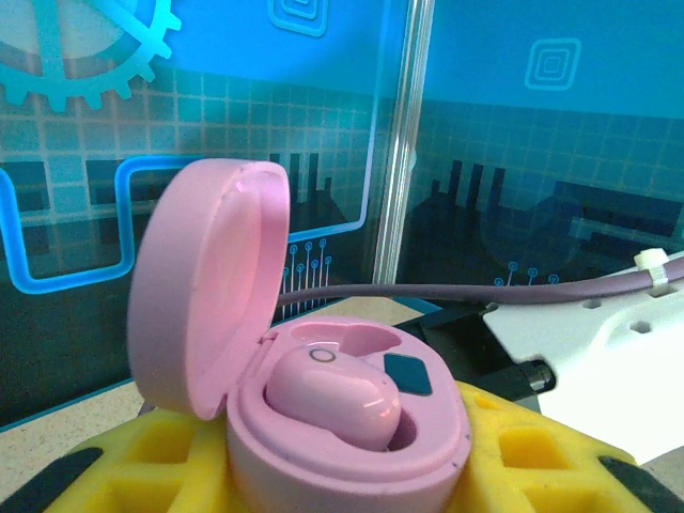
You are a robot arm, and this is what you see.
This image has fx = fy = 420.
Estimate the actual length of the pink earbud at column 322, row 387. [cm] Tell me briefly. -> I'd guess 2.0 centimetres.
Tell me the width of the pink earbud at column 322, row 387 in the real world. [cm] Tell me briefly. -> Just about 1.2 centimetres.
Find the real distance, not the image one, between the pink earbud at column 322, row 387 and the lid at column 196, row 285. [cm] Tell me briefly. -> Around 2.4 centimetres, point to point.
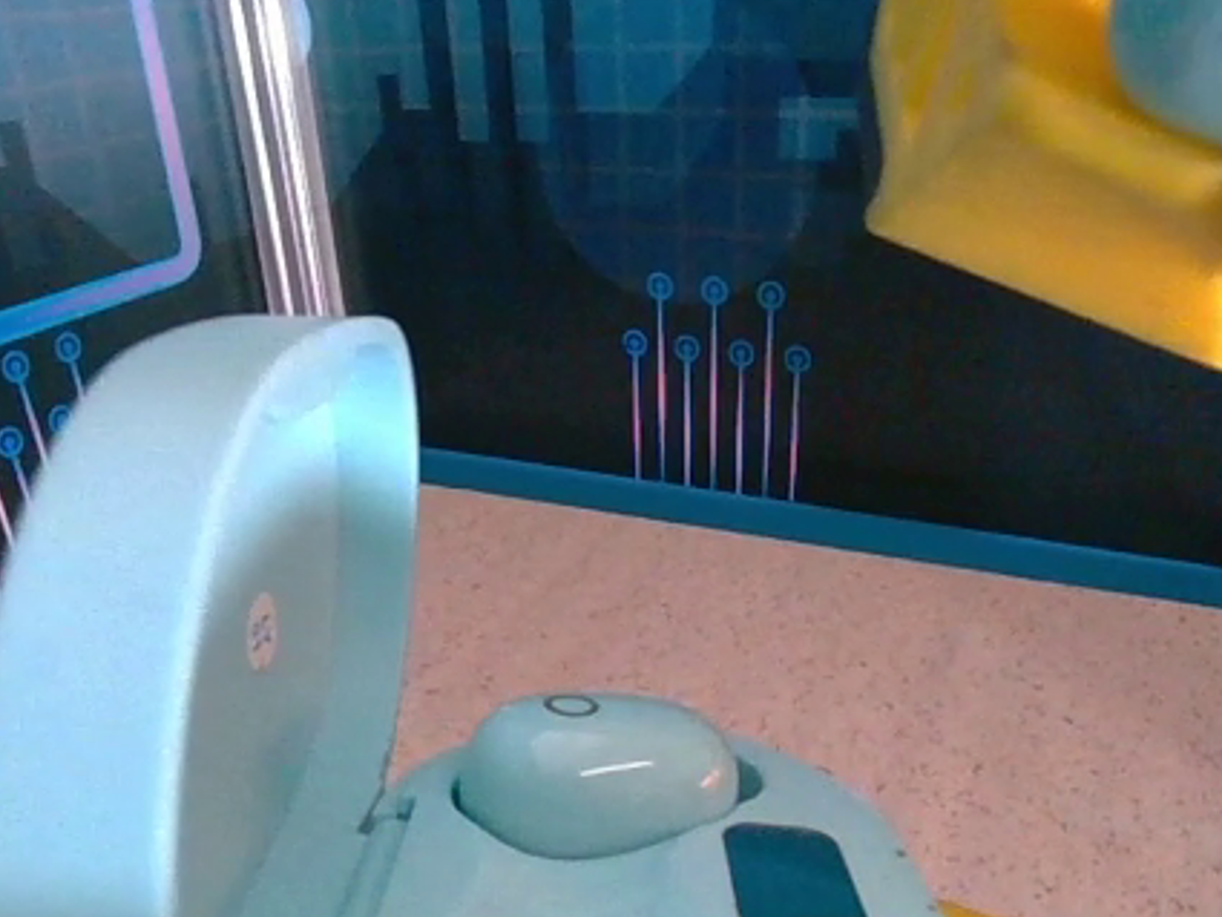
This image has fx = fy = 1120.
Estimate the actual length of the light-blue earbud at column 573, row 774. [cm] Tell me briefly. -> I'd guess 2.0 centimetres.
